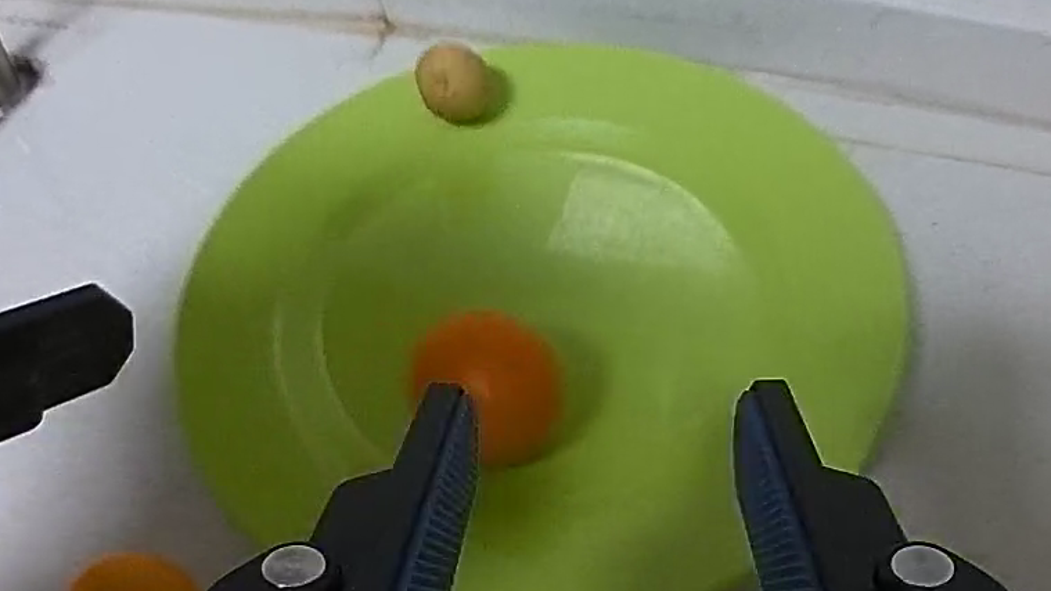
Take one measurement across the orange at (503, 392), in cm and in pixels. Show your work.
Actual size ≈ 4.2 cm
Edge pixels: (431, 328), (556, 439)
Size in pixels = √((556 − 431)² + (439 − 328)²) = 167 px
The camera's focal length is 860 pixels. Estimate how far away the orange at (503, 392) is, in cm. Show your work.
Depth = focal length × actual size ÷ size in pixels = 860 × 4.2 ÷ 167 = 21.6 cm
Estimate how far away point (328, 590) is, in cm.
7.3
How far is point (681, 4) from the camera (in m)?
0.327
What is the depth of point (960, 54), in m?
0.304
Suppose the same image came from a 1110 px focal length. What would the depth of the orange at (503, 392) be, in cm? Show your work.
Depth = focal length × actual size ÷ size in pixels = 1110 × 4.2 ÷ 167 = 27.9 cm
